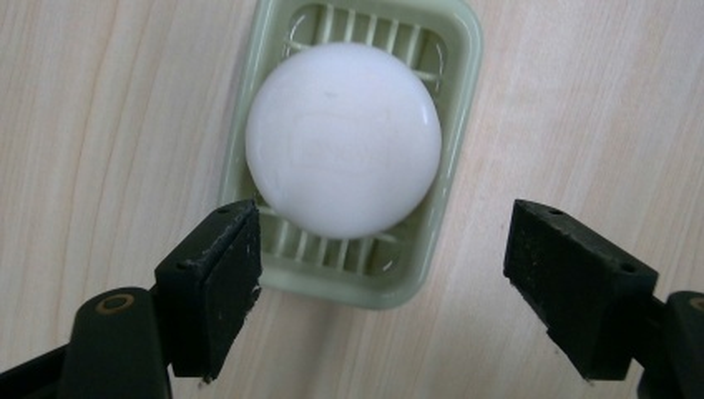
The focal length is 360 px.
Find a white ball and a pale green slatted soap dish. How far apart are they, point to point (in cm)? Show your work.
White ball: pixel (342, 125), depth ≈ 11.8 cm
Pale green slatted soap dish: pixel (319, 276), depth ≈ 14.4 cm
Difference across the image ≈ 5.6 cm
Depth difference = 14.4 - 11.8 = 2.6 cm
Straight-line distance = sqrt(difference across the image^2 + depth difference^2) = sqrt(5.6^2 + 2.6^2) = 6.2 cm
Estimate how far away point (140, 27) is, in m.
0.159
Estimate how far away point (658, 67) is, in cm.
16.3
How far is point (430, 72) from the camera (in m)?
0.152
